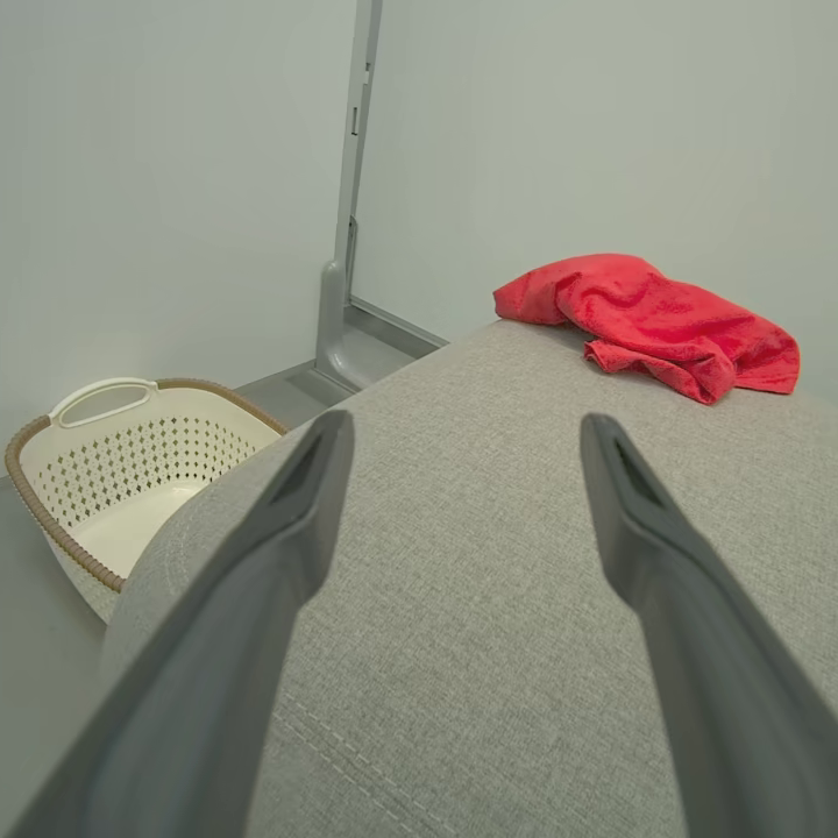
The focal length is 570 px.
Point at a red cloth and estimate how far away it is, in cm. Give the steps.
Pixel: (674, 333)
Opposite edges: (532, 271), (785, 393)
Size in pixels = √((785 − 532)² + (393 − 271)²) = 281 px
Actual size ≈ 24.3 cm
Distance from the camera = focal length × actual size / size in pixels = 570 × 24.3 / 281 = 49.3 cm
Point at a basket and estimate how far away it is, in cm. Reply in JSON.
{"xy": [115, 457], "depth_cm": 68.0}
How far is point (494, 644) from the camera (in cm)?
24.1
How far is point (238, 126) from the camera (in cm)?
63.7
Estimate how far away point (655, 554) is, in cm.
7.5
